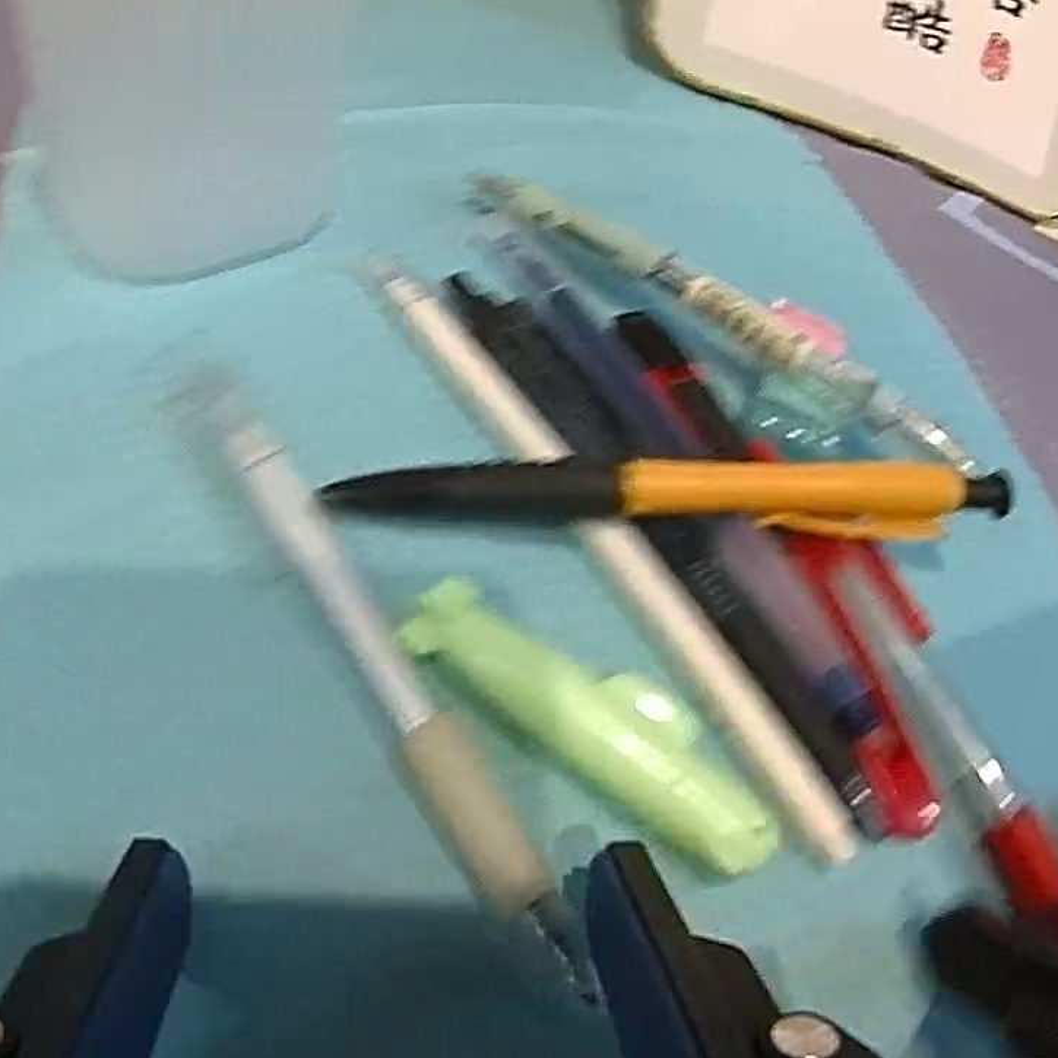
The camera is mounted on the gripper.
Prompt: How long is the green highlighter physically, in centimeters?
Response: 7.0 cm

Prompt: What's the green highlighter's width, in centimeters?
Response: 1.9 cm

Prompt: At what distance from the camera does the frosted plastic cup appear, in centimeters?
Response: 14.0 cm

Prompt: How far does the yellow-and-black pen seen at (759, 488) sit from the frosted plastic cup seen at (181, 65), in centimeters?
Response: 13.1 cm

